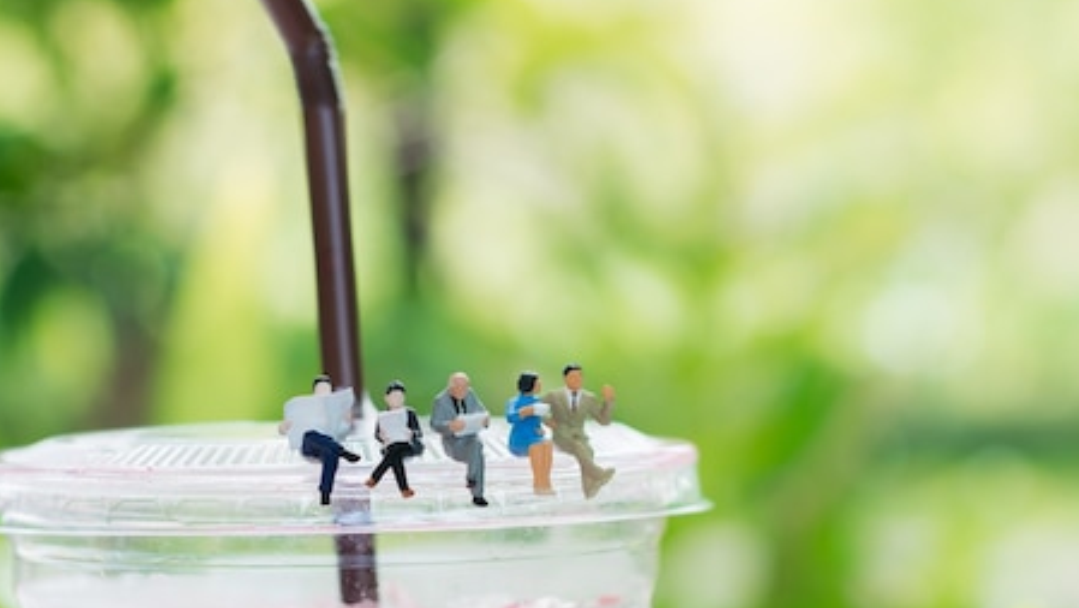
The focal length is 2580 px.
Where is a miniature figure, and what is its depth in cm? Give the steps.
Location: (462, 431)
Opposite edges: (450, 376), (479, 503)
Apparent span = sqrt((479 - 450)^2 + (503 - 376)^2) = 130 px
Actual span ≈ 1.7 cm
Depth = focal length * actual span / apparent span = 2580 * 1.7 / 130 = 33.7 cm
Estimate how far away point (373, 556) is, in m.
0.336
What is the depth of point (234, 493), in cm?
32.5
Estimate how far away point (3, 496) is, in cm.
34.0
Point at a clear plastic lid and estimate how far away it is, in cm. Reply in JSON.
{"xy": [291, 484], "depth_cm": 32.4}
